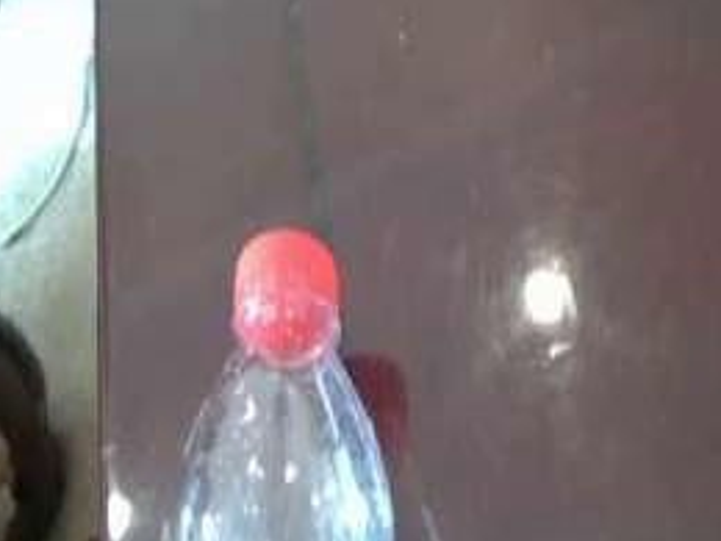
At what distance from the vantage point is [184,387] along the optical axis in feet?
1.050

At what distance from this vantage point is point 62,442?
104.9cm

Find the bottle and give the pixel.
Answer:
(287, 531)

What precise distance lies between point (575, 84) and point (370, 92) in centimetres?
7.7

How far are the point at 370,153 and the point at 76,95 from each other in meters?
1.070

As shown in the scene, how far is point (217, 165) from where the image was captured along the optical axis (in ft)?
1.174

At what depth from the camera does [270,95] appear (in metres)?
0.361

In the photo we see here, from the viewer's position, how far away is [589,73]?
300mm

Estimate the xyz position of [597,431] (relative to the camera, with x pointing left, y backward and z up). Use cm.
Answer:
(-6.7, -25.0, -3.4)

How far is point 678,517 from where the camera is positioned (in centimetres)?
23.1

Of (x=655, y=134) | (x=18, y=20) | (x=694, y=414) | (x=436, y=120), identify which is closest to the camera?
(x=694, y=414)

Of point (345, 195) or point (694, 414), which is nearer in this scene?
point (694, 414)

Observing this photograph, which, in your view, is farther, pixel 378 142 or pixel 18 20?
pixel 18 20

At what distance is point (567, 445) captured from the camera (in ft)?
0.827

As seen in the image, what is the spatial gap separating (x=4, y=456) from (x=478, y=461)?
696 millimetres

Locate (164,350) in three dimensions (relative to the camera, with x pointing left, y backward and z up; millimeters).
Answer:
(71, -331, -22)

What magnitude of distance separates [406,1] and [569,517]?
17.0cm

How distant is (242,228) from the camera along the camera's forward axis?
0.339 metres
